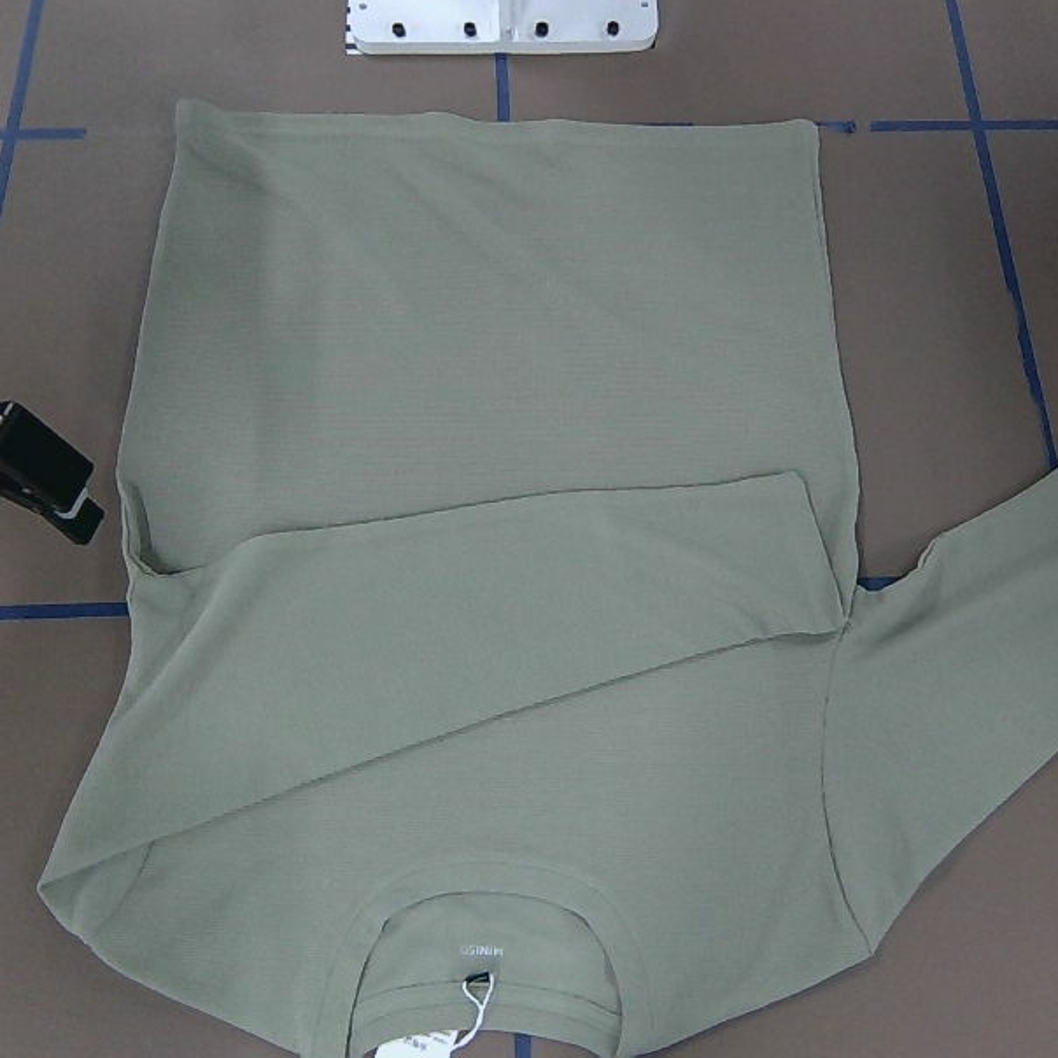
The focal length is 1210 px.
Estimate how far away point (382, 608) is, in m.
0.821
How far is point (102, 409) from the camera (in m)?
0.879
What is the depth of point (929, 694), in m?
0.816
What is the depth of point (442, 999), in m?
0.722
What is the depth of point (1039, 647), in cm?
83.5
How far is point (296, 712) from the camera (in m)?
0.789
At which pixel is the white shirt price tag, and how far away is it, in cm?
(426, 1043), 71.4 cm
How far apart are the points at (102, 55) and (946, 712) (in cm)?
84.6
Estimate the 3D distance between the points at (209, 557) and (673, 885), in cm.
37.9
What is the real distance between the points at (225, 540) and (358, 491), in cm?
9.7
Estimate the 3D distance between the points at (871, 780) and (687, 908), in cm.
14.6
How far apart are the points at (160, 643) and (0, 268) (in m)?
0.338
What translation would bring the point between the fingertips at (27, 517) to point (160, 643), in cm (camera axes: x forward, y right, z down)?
12.7, 2.8, 9.1
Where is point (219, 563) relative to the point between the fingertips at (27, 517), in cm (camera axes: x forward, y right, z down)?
16.2, 5.6, 4.2
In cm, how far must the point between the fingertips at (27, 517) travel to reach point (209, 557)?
17.8
